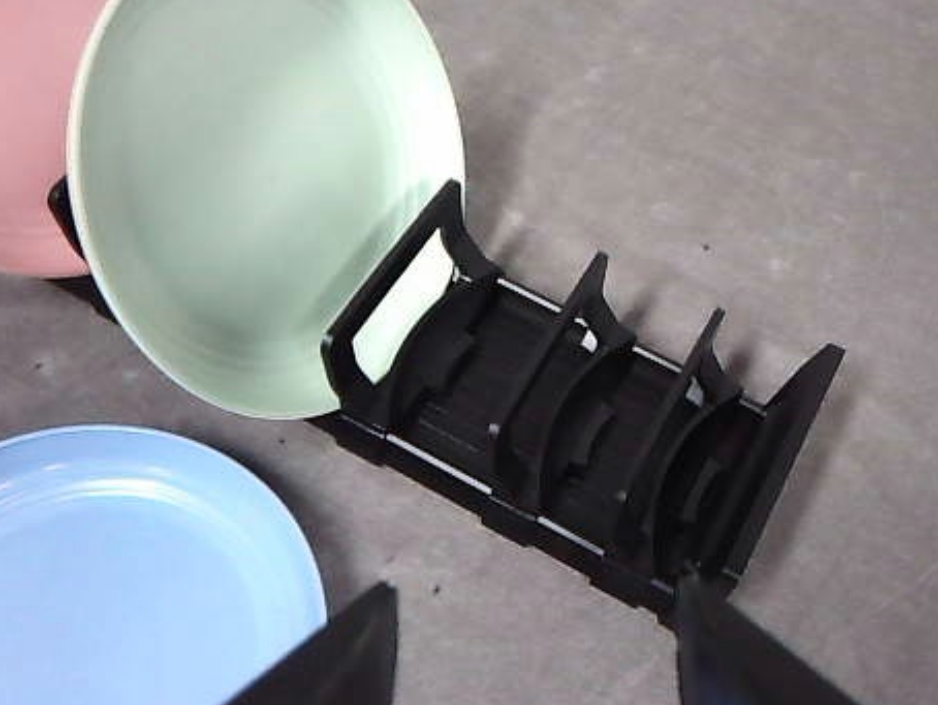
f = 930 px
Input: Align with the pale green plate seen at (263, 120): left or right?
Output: Left
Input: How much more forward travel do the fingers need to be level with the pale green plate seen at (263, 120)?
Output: 12.1 inches
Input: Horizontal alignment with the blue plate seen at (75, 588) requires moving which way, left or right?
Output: Left
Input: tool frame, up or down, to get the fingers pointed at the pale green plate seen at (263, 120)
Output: Up
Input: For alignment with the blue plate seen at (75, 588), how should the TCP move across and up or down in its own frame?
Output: 7.5 inches to the left, 5.7 inches down
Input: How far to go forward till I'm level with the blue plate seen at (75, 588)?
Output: 9.0 inches
